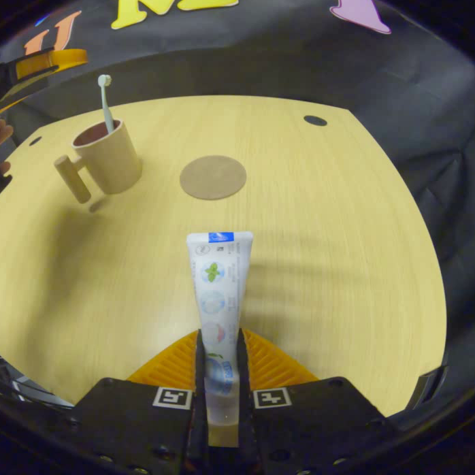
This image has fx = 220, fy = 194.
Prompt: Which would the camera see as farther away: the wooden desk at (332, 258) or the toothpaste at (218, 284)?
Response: The wooden desk

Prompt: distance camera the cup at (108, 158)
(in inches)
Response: 9.5 in

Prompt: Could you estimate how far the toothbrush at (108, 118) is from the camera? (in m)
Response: 0.229 m

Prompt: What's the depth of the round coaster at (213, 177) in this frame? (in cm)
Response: 30.3 cm

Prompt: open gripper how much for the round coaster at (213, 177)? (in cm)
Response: 9.6 cm

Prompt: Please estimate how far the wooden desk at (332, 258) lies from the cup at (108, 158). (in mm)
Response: 311 mm

